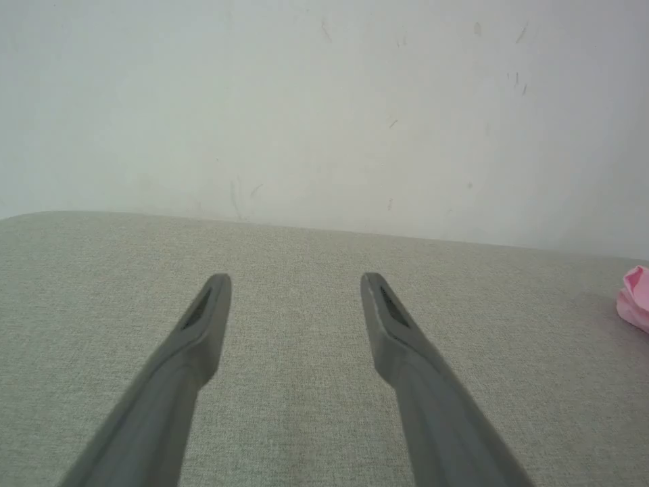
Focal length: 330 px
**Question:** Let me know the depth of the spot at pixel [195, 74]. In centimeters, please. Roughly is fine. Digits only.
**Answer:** 44

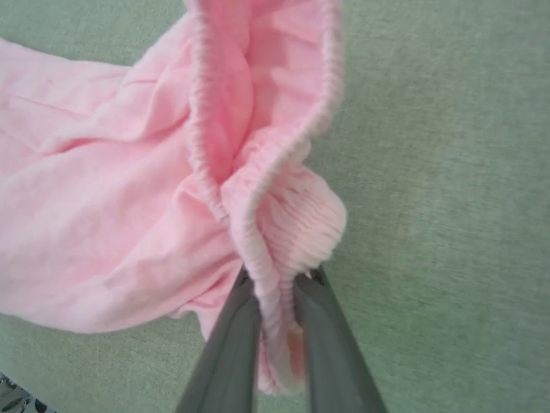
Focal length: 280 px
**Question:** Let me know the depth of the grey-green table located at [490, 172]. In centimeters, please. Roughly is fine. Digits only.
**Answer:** 12

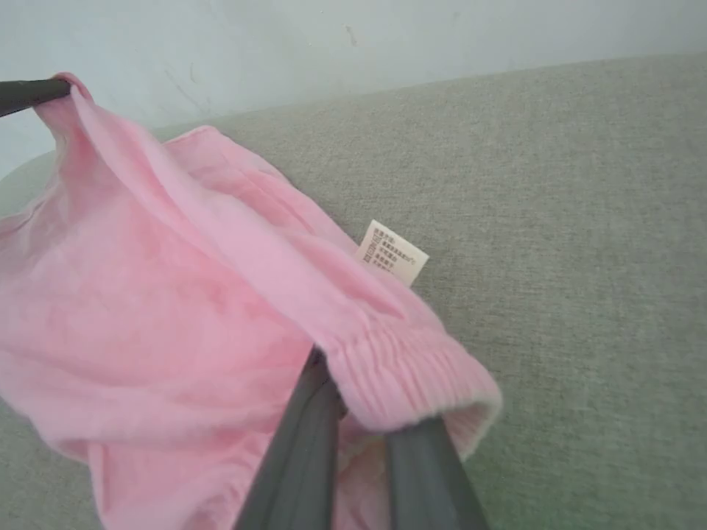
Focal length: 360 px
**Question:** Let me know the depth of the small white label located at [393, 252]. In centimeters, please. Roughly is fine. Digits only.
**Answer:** 14

